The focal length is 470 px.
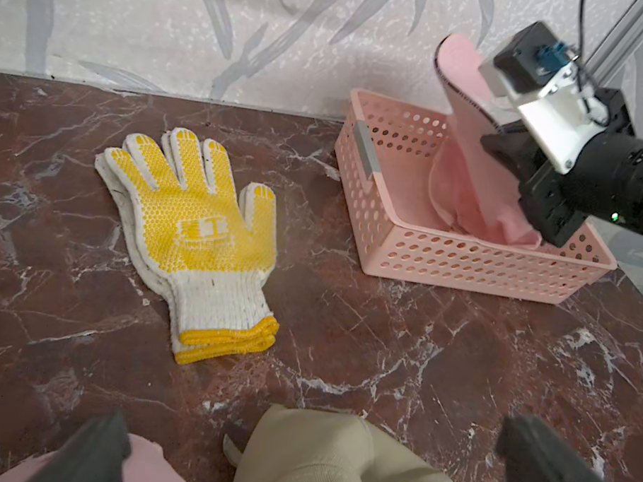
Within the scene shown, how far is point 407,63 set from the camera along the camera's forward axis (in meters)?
0.673

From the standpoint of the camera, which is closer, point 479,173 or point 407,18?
point 479,173

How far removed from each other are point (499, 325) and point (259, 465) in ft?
1.088

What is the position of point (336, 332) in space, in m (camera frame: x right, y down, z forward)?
(0.013, 0.073, 0.438)

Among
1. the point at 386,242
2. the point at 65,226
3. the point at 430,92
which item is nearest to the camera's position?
the point at 65,226

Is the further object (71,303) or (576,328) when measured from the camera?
(576,328)

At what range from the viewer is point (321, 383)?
0.404 m

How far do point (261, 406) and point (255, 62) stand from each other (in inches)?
15.52

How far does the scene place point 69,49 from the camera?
49.9 cm

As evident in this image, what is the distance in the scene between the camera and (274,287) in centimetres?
44.0

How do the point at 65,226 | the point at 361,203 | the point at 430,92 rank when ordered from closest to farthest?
the point at 65,226
the point at 361,203
the point at 430,92

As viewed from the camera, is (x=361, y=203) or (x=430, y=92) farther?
(x=430, y=92)

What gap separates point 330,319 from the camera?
44.5 centimetres

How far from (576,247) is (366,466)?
1.374ft

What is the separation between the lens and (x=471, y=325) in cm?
51.5

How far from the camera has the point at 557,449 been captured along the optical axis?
0.087 m

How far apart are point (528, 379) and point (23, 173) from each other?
50.7 cm

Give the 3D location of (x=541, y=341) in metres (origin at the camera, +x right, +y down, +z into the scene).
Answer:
(0.240, 0.098, 0.546)

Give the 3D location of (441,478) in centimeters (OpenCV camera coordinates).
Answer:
(7.3, 13.3, 31.5)

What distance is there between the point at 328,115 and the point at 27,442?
0.521m

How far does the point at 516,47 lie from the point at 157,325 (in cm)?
31.8

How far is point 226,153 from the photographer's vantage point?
50.6 centimetres

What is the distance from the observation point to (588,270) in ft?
1.757
